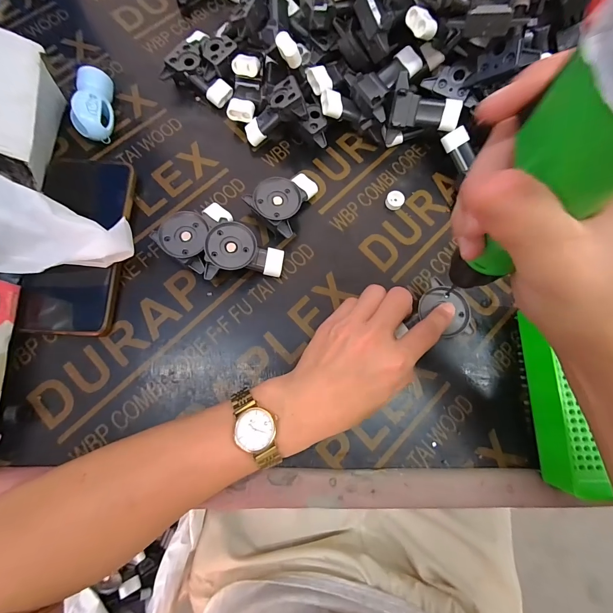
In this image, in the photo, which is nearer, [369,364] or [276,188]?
[369,364]

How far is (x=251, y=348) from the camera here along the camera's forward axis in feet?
0.90

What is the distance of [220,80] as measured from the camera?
323mm

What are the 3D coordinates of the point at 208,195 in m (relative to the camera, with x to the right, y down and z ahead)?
(-0.098, -0.110, 0.307)

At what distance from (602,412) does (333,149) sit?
0.30m

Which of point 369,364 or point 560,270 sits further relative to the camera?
point 369,364

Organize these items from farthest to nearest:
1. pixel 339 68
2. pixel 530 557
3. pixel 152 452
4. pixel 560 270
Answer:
pixel 530 557
pixel 339 68
pixel 152 452
pixel 560 270

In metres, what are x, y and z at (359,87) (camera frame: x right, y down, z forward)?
(0.050, -0.208, 0.296)

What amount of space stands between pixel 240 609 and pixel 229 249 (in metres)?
0.39

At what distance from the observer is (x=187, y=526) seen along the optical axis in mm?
390

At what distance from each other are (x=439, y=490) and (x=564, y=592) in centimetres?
127.0

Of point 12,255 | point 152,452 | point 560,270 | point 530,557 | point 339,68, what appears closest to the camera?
point 560,270

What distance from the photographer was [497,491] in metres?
0.25

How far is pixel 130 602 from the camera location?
45.4cm

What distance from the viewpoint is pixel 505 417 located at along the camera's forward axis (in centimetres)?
27.2

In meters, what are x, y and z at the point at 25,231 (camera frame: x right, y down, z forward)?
(-0.216, -0.057, 0.238)

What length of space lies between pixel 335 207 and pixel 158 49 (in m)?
0.27

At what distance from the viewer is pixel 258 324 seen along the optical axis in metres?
0.28

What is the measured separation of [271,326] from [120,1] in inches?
16.57

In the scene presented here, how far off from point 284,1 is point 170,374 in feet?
1.20

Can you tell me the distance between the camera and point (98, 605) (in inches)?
15.99

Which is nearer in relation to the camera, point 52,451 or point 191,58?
point 52,451

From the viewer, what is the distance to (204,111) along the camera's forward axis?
331 mm
